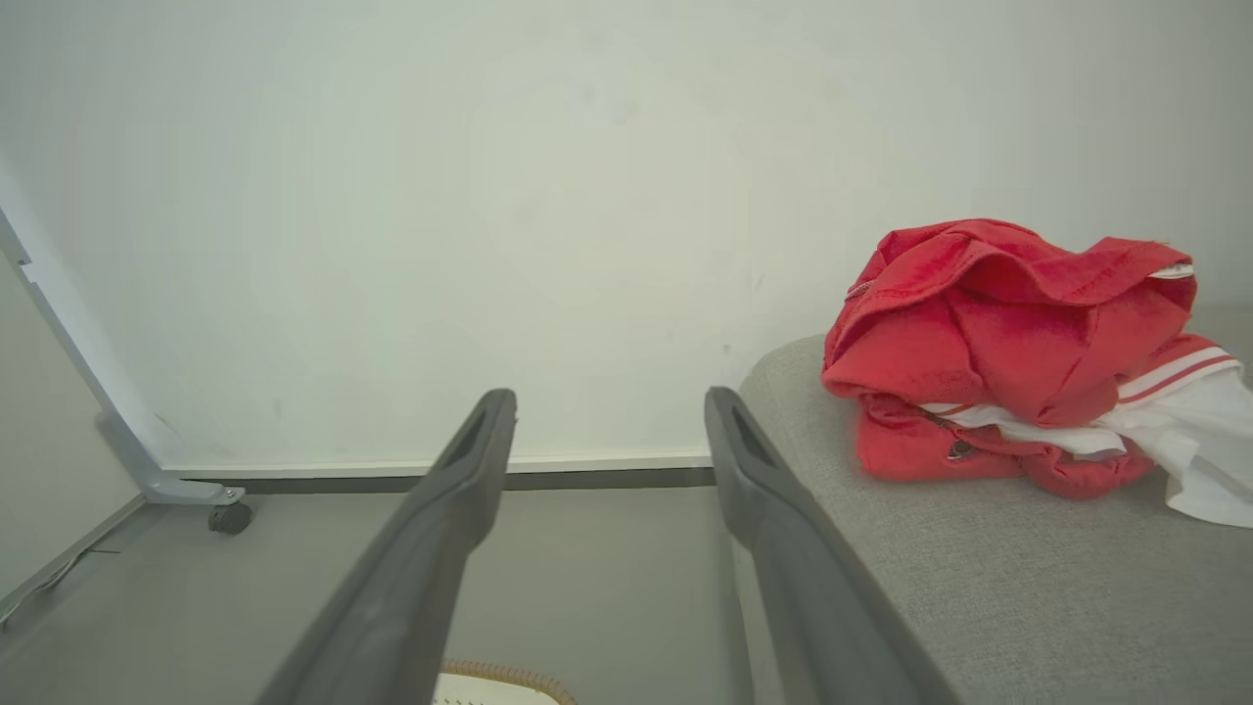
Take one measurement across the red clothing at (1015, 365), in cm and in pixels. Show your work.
Real span: about 15.0 cm
Opposite edges: (1004, 475), (1029, 231)
Span in the image = sqrt((1029 - 1004)^2 + (475 - 231)^2) = 245 px
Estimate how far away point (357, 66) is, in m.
0.542
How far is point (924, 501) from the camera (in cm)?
28.5
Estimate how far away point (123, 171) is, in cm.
62.6
